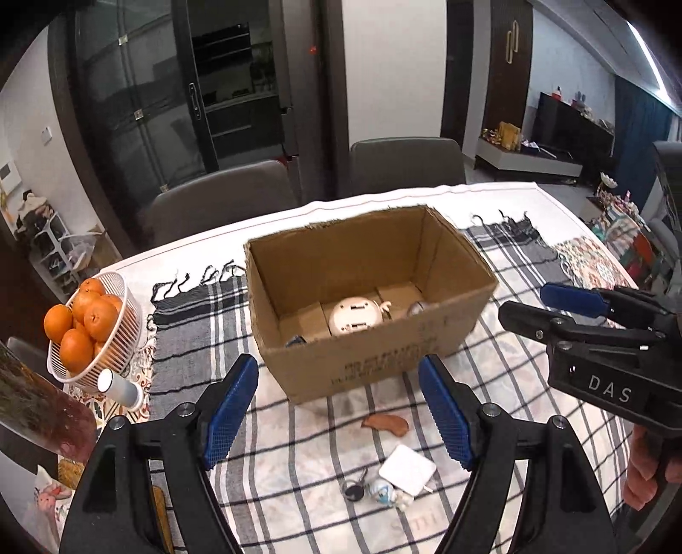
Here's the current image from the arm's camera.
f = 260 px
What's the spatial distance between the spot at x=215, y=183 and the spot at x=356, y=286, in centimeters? 43.3 cm or so.
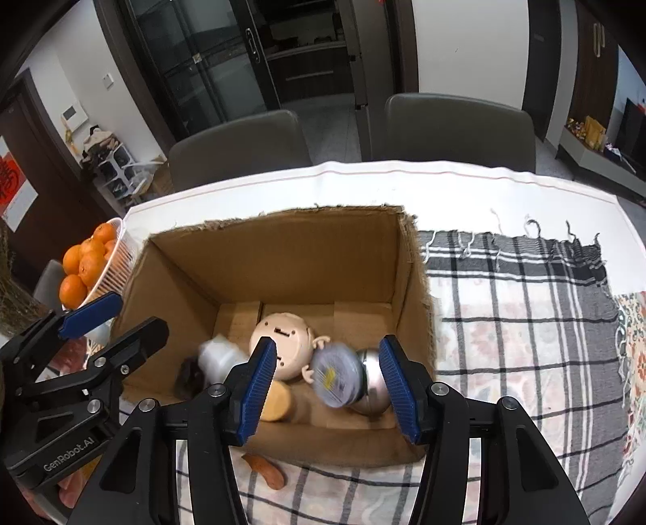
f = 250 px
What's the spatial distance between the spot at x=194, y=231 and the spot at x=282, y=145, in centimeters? 34.8 cm or so.
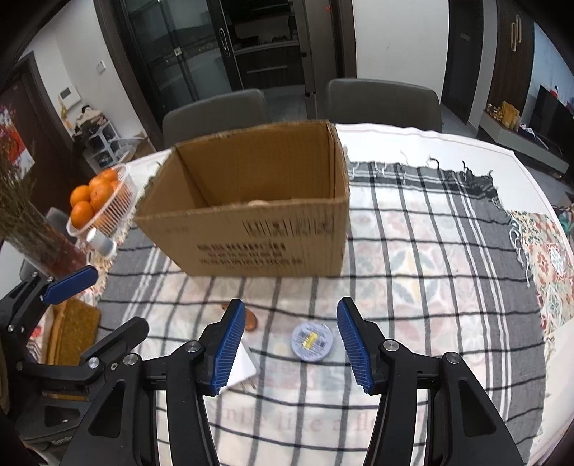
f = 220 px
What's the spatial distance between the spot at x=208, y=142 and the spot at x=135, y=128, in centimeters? 171.6 cm or so.
